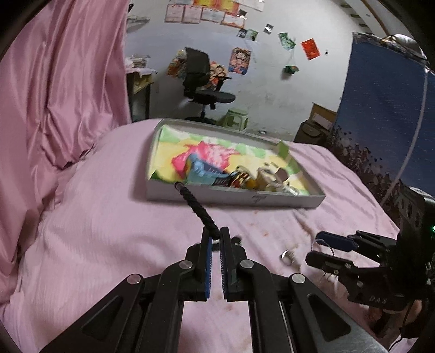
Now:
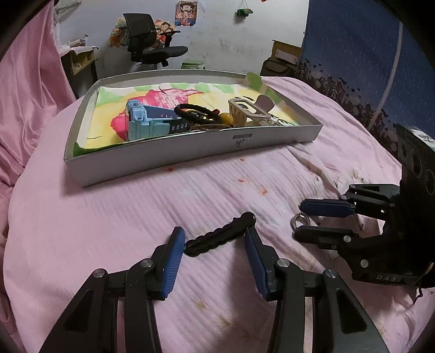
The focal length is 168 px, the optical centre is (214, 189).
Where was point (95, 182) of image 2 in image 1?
[159, 199]
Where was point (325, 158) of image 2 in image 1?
[321, 222]
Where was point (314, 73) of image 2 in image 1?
[343, 141]
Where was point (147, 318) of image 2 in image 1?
on the gripper
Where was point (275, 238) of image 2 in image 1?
[262, 261]
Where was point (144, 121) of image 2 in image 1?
[200, 172]
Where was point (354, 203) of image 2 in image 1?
moved
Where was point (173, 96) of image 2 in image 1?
[218, 152]
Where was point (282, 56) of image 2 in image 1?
[318, 120]
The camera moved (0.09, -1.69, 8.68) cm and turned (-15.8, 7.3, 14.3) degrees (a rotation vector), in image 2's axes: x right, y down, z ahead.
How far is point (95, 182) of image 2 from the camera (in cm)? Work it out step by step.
Match in image 1: (159, 199)
Lens distortion: too large to triangulate
Depth by eye ≈ 12.2 cm
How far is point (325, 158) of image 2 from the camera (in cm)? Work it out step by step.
Match in image 1: (321, 222)
Lens distortion: too large to triangulate
Depth by eye ≈ 21.2 cm
